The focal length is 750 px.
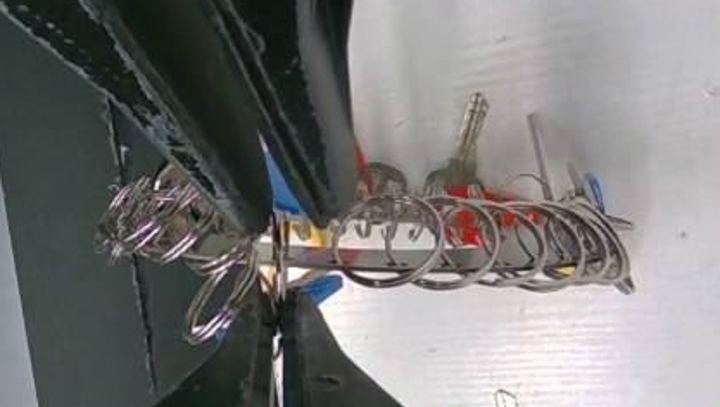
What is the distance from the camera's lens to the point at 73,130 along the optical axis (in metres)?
0.343

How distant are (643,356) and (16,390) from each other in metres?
0.297

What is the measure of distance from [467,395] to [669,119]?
0.448ft

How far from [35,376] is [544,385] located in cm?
24.6

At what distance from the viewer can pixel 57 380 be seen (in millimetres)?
360

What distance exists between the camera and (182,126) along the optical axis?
0.110 m

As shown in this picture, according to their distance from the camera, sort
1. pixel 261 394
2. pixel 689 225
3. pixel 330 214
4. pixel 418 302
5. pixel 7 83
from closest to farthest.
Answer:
1. pixel 261 394
2. pixel 330 214
3. pixel 689 225
4. pixel 418 302
5. pixel 7 83

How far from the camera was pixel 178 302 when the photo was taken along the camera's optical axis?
1.125 ft

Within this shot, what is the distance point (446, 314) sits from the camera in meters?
0.319

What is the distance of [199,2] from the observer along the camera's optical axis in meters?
0.101

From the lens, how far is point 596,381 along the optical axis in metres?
0.310

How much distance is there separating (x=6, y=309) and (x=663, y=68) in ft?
1.046

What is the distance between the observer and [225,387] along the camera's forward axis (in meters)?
0.093

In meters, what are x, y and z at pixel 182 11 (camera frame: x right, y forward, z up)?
(-0.025, 0.102, 0.027)

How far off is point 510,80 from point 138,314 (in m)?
0.198

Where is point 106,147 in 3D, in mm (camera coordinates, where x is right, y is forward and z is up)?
(-120, 342, 26)

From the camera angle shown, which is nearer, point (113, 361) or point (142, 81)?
point (142, 81)

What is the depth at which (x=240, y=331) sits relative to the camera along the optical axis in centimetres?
11.6

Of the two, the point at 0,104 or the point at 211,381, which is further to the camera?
the point at 0,104

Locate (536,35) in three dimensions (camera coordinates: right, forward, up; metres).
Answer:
(0.068, 0.300, 0.066)

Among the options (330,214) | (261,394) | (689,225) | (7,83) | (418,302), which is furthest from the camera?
(7,83)

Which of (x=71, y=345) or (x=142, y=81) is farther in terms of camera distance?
(x=71, y=345)

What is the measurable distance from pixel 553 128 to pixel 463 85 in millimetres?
39
